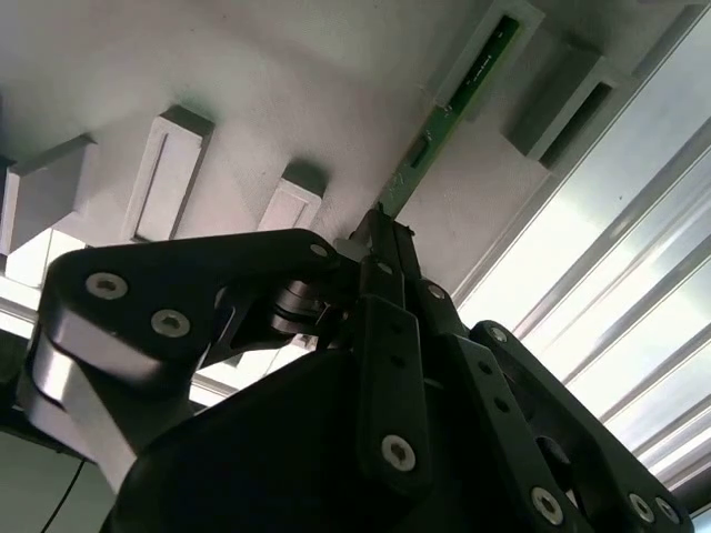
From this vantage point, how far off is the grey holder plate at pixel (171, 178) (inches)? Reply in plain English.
From the viewpoint of this photo, the grey holder plate at pixel (171, 178) is 6.5 inches away.
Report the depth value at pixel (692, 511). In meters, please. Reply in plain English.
Pixel (692, 511) has a depth from the camera of 0.262 meters.
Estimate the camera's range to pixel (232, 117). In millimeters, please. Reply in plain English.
Measured from the camera, pixel (232, 117) is 161 millimeters away.
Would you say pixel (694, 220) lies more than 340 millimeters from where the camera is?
No
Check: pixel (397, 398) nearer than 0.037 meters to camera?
No
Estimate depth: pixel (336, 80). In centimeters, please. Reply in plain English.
From where the picture was taken, pixel (336, 80) is about 15.4 centimeters away.
